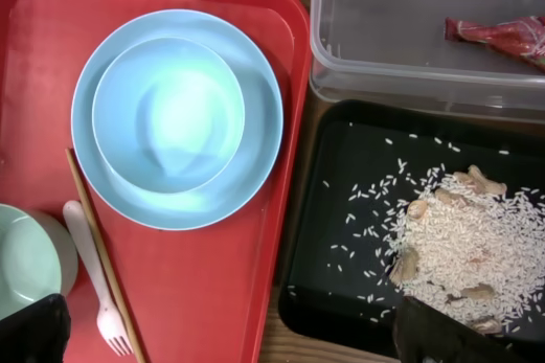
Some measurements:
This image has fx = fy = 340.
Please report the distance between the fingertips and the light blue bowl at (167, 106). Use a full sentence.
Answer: The light blue bowl at (167, 106) lies roughly 241 mm from the fingertips.
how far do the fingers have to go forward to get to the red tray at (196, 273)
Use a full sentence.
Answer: Along where the gripper points, the separation between its tips and the red tray is 181 mm.
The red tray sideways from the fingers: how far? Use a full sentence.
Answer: To be in line with the red tray, the fingertips should slide 34 mm to the left.
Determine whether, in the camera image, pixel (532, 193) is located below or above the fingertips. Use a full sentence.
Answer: In the camera image, pixel (532, 193) is above the fingertips.
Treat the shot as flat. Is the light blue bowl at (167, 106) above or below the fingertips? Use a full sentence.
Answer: In the shot, the light blue bowl at (167, 106) is above the fingertips.
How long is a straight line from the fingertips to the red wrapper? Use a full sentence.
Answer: Right now, the red wrapper is 313 mm from the gripper tips.
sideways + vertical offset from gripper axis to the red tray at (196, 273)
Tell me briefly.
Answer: Go 34 mm to the left and 132 mm down.
